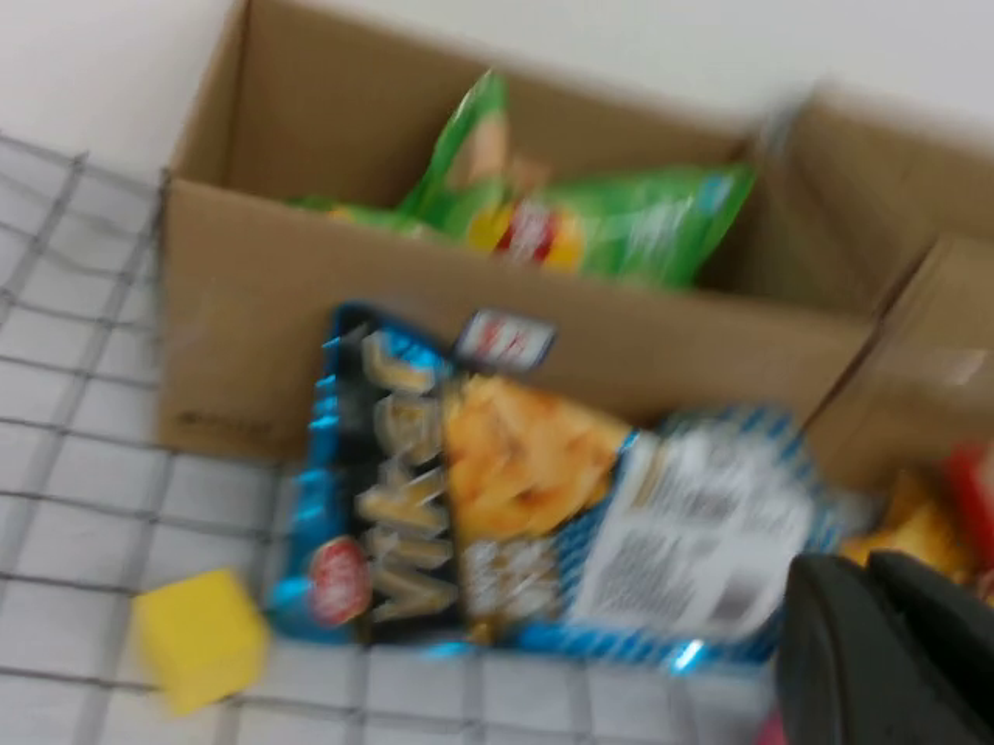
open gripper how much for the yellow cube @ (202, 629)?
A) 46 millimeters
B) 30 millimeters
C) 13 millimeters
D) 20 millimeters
A) 46 millimeters
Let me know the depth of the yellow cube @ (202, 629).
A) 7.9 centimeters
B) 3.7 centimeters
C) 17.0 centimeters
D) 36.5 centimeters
D) 36.5 centimeters
